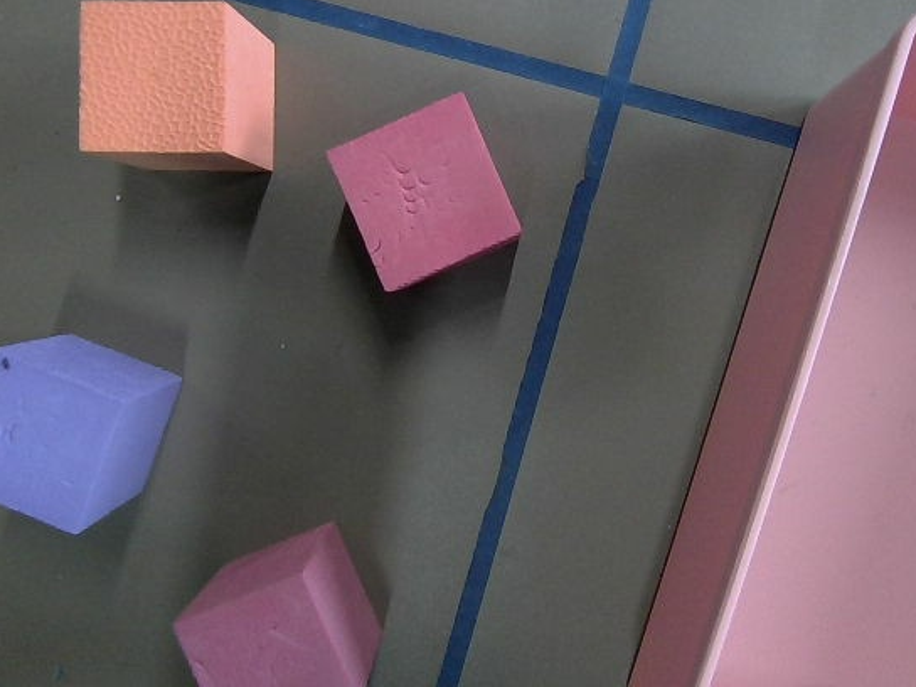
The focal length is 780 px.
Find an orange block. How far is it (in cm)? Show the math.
Position in the image: (177, 73)
Edges: (80, 84), (272, 87)
Size in pixels = sqrt((272 - 80)^2 + (87 - 84)^2) = 192 px
Actual size ≈ 8.0 cm
Depth = focal length * actual size / size in pixels = 780 * 8.0 / 192 = 32.5 cm
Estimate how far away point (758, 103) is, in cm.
36.2
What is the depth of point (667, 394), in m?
0.367
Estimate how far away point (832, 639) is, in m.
0.366
